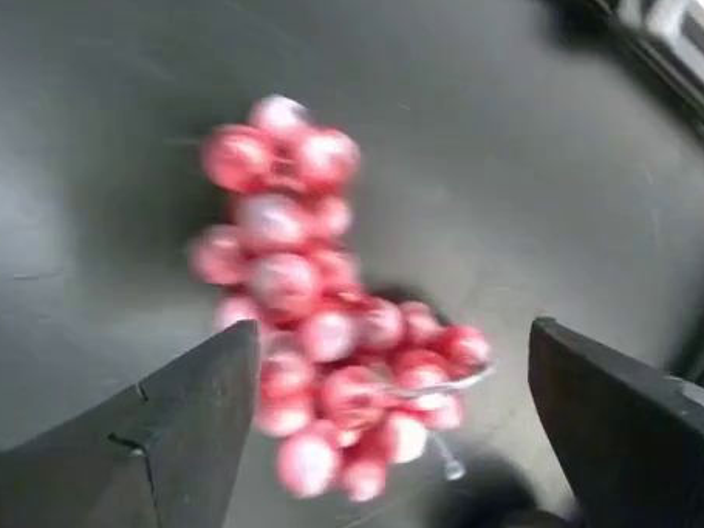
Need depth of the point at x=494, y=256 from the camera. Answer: About 19.8 cm.
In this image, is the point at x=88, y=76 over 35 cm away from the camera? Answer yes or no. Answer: No.
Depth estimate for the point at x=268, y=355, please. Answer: About 14.1 cm.
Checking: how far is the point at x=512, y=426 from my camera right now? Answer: About 21.4 cm.
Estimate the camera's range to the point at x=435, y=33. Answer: About 17.6 cm.
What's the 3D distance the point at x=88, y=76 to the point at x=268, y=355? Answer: About 10.2 cm.
